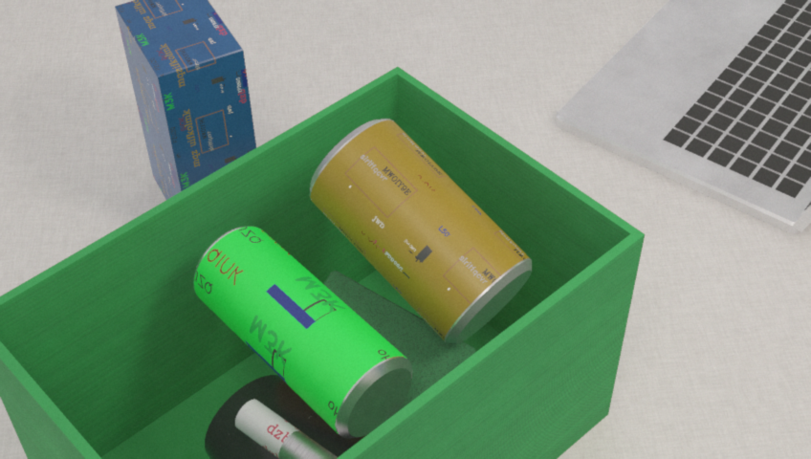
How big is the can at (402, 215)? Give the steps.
Physical size: about 13.0 cm
Endpoints: (334, 147), (499, 311)
Size in the image = sqrt((499 - 334)^2 + (311 - 147)^2) = 233 px
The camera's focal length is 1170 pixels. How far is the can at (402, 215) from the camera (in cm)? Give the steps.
Distance = focal length * physical size / size in the image = 1170 * 13.0 / 233 = 65.3 cm
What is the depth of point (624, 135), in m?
0.927
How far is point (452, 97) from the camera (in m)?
0.980
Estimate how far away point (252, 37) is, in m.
1.039
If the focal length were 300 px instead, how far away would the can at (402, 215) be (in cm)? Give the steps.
Distance = focal length * physical size / size in the image = 300 * 13.0 / 233 = 16.7 cm
